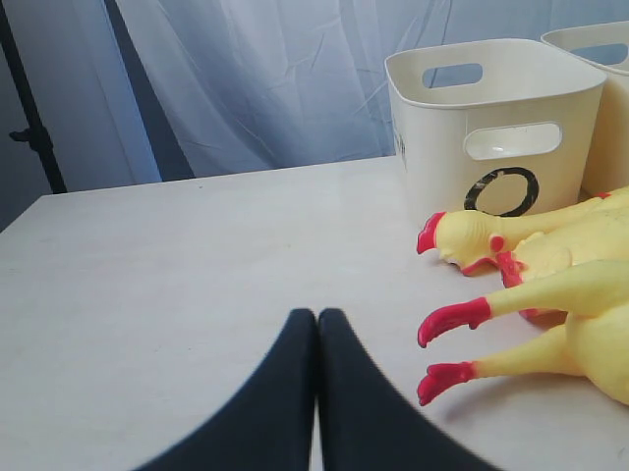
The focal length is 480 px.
Looking through the camera, pixel (45, 73) is about 99.0 cm away.
As the crow flies, pixel (281, 435) to pixel (45, 73) is 111.5 cm.
Depth comparison of pixel (281, 435) and pixel (450, 49): the farther is pixel (450, 49).
In camera coordinates, pixel (399, 64) has a depth of 59.9 cm.
The distance between the camera and pixel (333, 257) comes out to 48.2 cm.
Of pixel (604, 185) and pixel (462, 383), the one nearer the lens is pixel (462, 383).
Pixel (399, 64) lies at a distance from pixel (604, 185) of about 26.7 cm.
